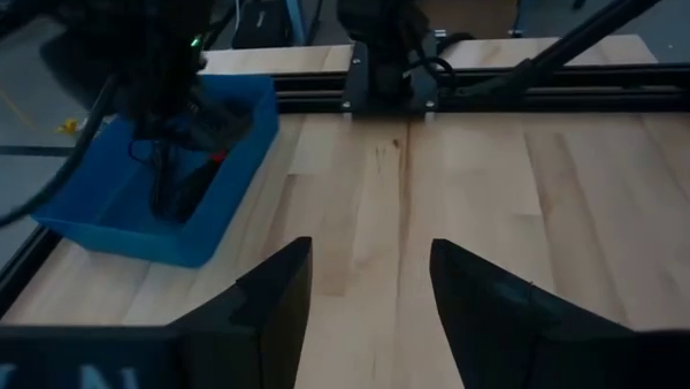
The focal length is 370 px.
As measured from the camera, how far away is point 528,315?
63 mm

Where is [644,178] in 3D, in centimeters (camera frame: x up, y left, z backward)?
(1.6, -31.6, -38.9)

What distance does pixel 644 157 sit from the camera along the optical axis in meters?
0.408

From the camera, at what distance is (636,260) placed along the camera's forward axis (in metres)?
0.331

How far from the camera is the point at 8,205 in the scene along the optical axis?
5.581 ft

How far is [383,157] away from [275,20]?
82.25 inches

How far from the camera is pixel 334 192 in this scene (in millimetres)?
424

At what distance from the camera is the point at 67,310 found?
361 millimetres

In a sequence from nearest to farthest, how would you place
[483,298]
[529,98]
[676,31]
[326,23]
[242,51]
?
[483,298] → [529,98] → [242,51] → [676,31] → [326,23]

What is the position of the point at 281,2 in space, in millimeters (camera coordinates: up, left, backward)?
(1233, 412, -2386)

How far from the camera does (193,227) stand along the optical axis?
1.146 ft

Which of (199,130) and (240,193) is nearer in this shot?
(199,130)

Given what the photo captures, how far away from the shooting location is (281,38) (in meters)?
2.195

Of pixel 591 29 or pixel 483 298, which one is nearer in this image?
pixel 483 298

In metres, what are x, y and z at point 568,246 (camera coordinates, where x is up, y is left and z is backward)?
(-0.049, -0.210, -0.347)

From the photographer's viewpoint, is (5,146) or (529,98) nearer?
(529,98)

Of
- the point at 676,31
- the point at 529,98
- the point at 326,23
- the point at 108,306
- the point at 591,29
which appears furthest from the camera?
the point at 326,23

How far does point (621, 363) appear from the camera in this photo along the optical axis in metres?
0.044

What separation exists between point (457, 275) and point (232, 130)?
0.872 ft

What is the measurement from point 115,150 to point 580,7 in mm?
2765

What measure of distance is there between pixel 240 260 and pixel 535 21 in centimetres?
252.8

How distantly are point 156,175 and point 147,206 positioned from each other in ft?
0.136

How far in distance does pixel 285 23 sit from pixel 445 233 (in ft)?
7.320
